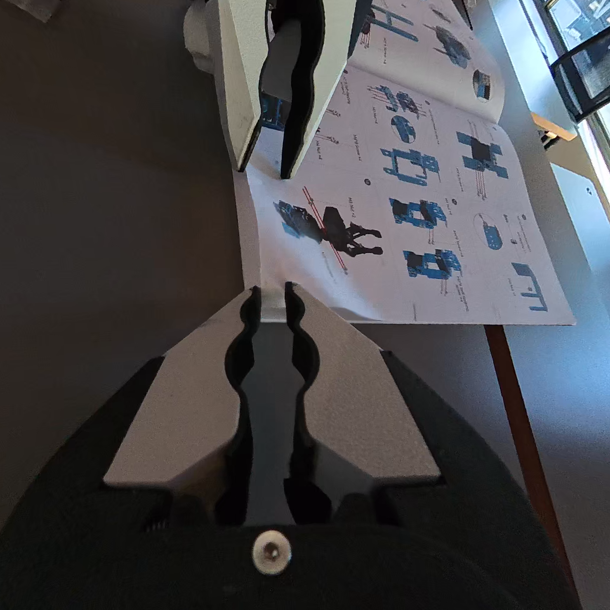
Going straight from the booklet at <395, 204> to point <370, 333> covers 4.0 inches.
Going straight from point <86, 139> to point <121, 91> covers 1.5 inches.
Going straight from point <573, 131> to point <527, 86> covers 12.5 inches.
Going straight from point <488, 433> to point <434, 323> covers 2.8 inches.
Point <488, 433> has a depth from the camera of 8.0 inches.
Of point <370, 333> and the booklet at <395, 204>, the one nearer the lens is point <370, 333>.
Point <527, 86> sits 65.9 inches from the camera.
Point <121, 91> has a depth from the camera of 6.5 inches.
